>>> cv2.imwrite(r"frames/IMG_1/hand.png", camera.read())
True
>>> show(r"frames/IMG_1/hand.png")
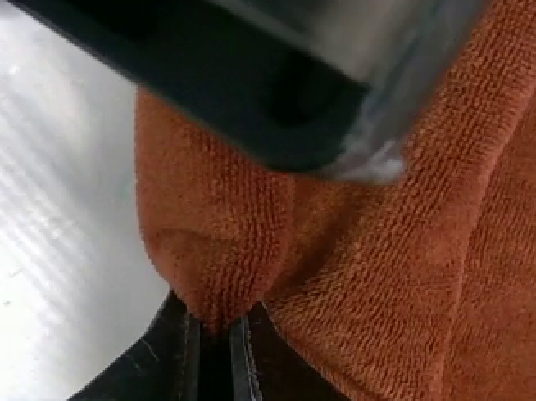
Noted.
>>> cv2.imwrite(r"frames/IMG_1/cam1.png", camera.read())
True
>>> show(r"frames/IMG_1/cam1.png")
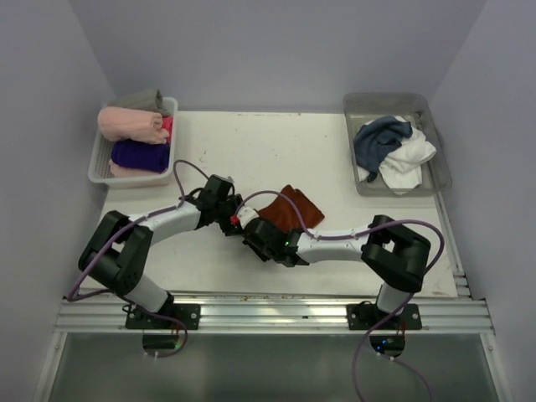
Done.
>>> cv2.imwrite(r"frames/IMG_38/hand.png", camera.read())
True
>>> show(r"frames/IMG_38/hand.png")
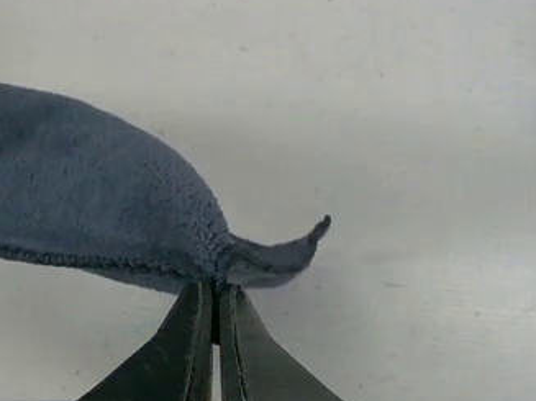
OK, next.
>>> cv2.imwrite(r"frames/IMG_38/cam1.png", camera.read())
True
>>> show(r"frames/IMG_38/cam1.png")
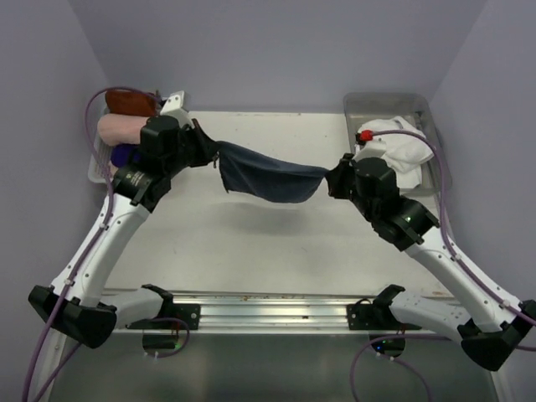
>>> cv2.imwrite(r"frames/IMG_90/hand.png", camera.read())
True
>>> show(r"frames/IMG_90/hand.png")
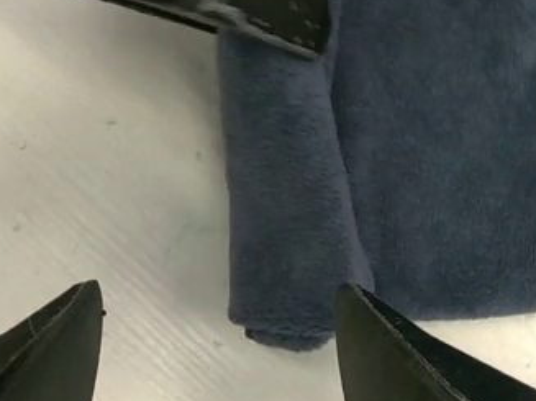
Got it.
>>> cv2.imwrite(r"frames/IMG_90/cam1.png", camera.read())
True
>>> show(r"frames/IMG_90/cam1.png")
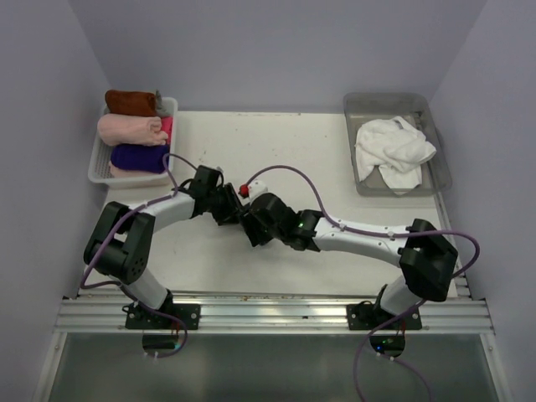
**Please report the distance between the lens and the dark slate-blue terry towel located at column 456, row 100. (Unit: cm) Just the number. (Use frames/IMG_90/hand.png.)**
24

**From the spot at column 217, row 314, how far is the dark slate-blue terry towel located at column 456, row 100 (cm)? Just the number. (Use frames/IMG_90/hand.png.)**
12

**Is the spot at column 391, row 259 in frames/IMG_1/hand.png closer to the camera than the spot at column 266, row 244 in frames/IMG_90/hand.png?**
Yes

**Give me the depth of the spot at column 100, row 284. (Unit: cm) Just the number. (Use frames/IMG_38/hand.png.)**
47

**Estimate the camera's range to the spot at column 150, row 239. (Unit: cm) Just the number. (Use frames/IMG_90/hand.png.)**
25

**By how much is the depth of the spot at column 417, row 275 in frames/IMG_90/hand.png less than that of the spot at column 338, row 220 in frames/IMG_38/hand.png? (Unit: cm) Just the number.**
19

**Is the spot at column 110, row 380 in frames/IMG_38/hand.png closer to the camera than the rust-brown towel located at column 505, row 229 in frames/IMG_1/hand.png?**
Yes

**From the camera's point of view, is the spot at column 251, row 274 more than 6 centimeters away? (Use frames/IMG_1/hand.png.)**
Yes

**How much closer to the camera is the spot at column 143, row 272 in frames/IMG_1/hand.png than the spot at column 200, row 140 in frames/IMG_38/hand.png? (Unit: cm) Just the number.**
32

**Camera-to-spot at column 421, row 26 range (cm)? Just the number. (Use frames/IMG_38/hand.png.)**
46

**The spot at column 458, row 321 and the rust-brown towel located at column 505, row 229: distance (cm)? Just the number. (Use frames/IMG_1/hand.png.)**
3

